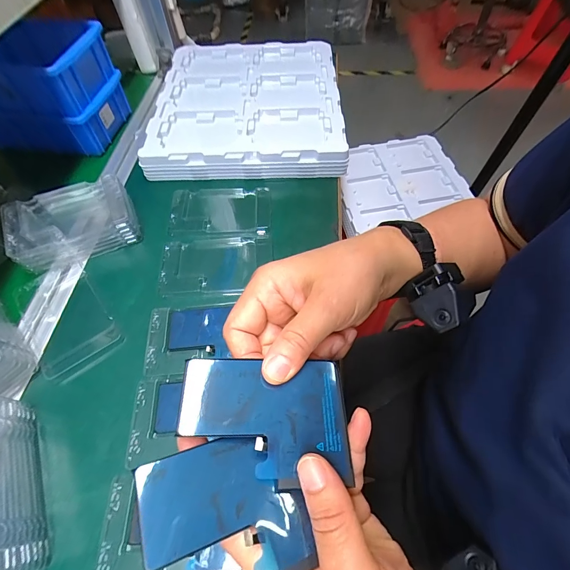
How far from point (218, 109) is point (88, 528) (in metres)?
0.506

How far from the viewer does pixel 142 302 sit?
344mm

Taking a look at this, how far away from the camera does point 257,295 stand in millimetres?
199

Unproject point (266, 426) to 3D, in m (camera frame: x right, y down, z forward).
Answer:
(-0.010, 0.074, 0.169)

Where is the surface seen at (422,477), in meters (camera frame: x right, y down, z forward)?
(0.141, 0.197, 0.329)

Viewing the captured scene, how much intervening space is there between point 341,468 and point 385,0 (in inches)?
108.41

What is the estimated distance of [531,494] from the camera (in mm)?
174

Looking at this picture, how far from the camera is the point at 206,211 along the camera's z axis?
16.18 inches

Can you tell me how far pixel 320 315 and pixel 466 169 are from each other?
100.7cm

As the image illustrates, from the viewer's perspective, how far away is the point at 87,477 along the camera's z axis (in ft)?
0.862

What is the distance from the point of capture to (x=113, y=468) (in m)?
0.263

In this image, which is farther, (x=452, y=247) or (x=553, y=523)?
(x=452, y=247)

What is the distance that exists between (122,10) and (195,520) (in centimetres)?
70.4

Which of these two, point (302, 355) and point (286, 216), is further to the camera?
point (286, 216)

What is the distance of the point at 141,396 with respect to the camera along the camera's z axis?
0.940 feet

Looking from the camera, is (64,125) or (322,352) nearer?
(322,352)

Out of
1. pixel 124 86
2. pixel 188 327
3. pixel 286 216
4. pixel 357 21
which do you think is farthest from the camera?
pixel 357 21

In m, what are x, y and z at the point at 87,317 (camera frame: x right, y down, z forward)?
(-0.205, 0.034, 0.334)

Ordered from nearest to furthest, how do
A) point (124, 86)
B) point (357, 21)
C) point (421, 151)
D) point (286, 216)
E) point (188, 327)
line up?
point (188, 327), point (286, 216), point (124, 86), point (421, 151), point (357, 21)

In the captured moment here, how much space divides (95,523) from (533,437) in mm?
305

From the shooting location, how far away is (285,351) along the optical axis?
181 millimetres

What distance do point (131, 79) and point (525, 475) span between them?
79.7 centimetres

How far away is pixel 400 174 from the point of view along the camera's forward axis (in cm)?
75.3
